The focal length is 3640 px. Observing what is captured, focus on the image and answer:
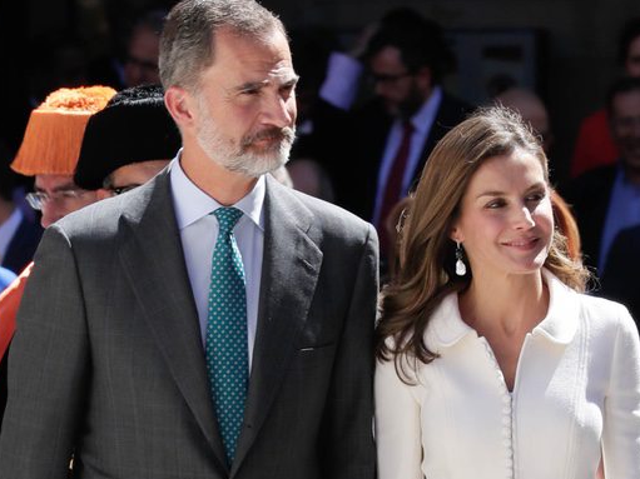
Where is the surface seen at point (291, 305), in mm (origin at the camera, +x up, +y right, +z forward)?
(-144, -62, 7884)

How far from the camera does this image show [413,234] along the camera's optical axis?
28.2 ft

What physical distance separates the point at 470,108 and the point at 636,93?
3.56 feet

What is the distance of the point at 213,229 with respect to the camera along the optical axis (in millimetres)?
8059

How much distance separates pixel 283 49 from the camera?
8018 mm

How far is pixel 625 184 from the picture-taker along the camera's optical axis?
607 inches

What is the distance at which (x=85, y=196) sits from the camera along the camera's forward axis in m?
9.86

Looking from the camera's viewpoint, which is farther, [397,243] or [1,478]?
[397,243]

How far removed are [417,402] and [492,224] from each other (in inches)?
17.2

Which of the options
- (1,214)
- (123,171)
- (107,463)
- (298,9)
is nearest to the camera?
(107,463)

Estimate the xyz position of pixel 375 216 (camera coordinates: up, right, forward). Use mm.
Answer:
(100, 244, 16076)

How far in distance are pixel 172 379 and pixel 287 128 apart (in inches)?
24.6

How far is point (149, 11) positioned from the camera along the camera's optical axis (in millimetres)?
17906

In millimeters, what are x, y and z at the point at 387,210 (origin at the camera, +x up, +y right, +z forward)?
(126, 296, 15904)

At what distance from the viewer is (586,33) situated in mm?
20216

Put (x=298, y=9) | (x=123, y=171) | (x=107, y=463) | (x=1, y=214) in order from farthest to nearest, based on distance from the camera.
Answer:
(x=298, y=9) → (x=1, y=214) → (x=123, y=171) → (x=107, y=463)

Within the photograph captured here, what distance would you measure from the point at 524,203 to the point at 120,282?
1.01 meters

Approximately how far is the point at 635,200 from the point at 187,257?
741 cm

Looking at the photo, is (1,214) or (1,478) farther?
(1,214)

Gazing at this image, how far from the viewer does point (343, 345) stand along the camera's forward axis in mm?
8094

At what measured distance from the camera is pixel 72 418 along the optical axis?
7786 millimetres

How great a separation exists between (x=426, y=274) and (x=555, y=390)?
56 cm

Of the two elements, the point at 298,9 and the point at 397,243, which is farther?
the point at 298,9
